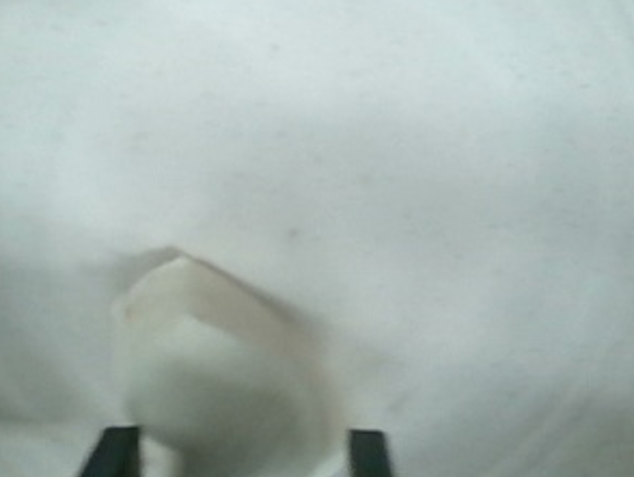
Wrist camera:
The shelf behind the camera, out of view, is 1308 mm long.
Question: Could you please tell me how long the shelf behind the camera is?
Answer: 1308 mm

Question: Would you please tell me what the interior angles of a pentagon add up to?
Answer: The interior angles of a pentagon add up to 540 degrees.

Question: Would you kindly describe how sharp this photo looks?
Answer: The photo looks soft and blurry, with little fine detail.

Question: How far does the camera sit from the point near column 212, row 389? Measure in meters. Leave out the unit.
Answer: 0.171

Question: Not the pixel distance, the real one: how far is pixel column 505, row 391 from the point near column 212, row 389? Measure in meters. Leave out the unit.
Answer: 0.073

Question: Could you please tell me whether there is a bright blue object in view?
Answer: No, there isn't.

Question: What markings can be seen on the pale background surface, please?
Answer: Small, faint darker specks

